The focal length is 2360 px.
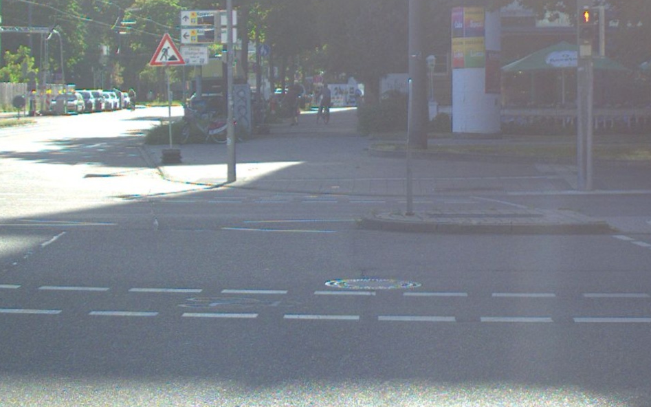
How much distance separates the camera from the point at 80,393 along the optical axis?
40.4ft

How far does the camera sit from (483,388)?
12.7 meters

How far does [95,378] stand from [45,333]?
2405 millimetres

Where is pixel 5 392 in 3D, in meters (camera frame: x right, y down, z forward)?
(-1.67, 0.98, 12.39)

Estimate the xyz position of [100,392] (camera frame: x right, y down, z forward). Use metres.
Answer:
(-1.18, 0.98, 12.42)

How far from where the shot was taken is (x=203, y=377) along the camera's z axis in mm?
13113

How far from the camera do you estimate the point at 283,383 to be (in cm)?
1290

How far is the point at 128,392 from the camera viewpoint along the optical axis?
40.6 ft

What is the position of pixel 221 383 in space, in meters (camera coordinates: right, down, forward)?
(-0.57, 0.97, 12.86)

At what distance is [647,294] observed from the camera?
18.3 metres

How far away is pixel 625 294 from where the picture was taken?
60.0 ft

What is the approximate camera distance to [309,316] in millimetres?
16531

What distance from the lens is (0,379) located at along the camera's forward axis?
12.8 meters
